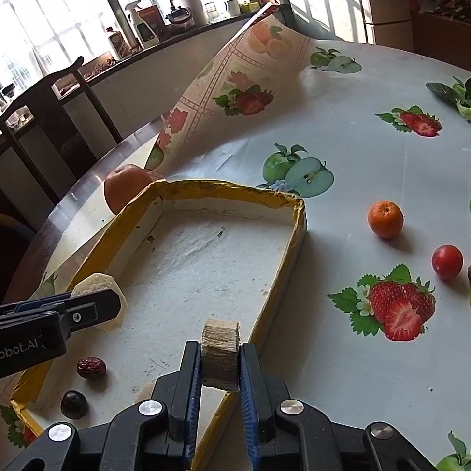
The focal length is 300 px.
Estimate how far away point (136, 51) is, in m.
1.020
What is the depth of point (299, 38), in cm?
40.7
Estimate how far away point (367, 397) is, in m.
0.182
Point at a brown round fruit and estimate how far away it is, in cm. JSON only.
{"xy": [125, 182], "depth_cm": 35.8}
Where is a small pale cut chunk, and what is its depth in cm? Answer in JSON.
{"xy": [219, 335], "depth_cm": 12.1}
